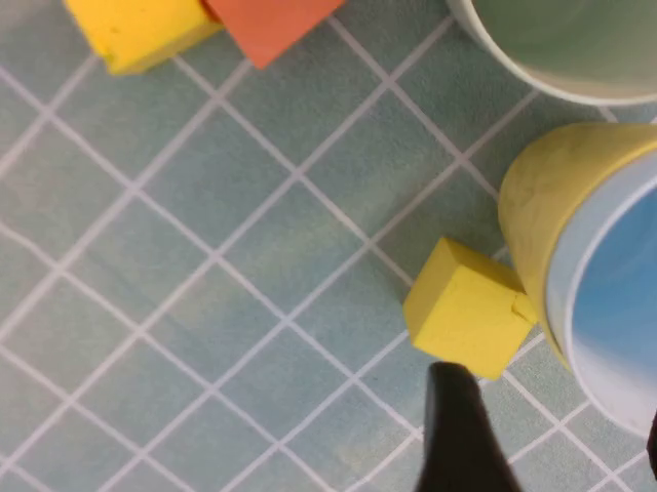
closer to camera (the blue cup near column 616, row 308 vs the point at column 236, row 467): the blue cup near column 616, row 308
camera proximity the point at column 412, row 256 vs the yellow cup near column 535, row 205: the yellow cup near column 535, row 205
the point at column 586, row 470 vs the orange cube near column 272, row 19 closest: the orange cube near column 272, row 19
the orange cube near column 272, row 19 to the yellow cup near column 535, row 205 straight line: 9.4 cm
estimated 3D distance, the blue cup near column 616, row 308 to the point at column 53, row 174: 20.7 cm
